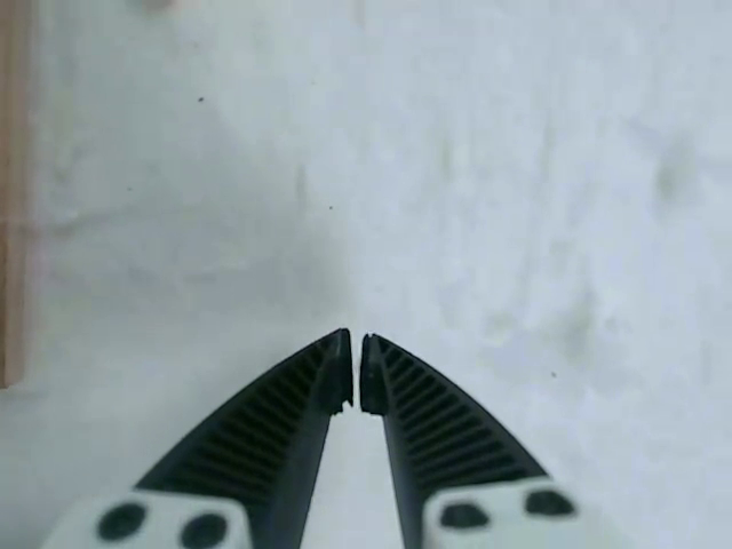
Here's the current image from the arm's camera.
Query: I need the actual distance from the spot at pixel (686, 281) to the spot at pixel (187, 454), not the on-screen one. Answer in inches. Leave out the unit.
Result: 5.2
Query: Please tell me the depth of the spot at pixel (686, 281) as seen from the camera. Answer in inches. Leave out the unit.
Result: 5.6
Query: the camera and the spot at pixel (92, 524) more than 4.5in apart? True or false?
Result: false
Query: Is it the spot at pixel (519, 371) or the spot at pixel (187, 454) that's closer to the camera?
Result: spot at pixel (187, 454)
